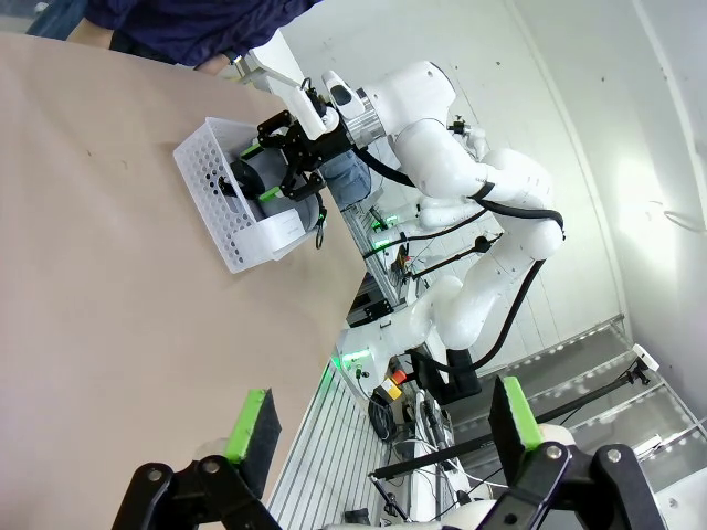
[request] Distance of point 581,394 from the lens (m)? Just the number.
[reply] 2.64
[request] depth from camera for point 561,308
Answer in m. Just the number.
[reply] 3.08
[request] Tell me the distance from the viewpoint to point 548,377. Answer in m. Just the number.
[reply] 2.96
[request] Which one is less deep in the scene, point 350,370 or point 470,23?
[reply] point 350,370
